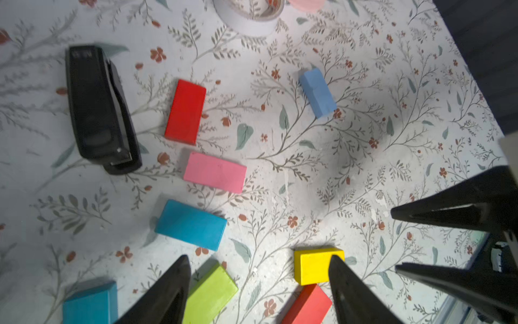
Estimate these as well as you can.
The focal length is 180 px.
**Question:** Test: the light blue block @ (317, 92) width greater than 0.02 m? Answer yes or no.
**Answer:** Yes

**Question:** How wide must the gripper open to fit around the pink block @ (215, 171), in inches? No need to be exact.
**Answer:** 1

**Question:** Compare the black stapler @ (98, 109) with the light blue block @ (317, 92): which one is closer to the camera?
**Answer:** black stapler

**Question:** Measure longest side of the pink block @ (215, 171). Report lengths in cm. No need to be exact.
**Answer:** 6

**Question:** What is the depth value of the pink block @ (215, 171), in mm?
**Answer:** 187

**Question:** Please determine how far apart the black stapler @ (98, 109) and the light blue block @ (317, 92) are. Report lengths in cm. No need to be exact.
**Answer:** 24

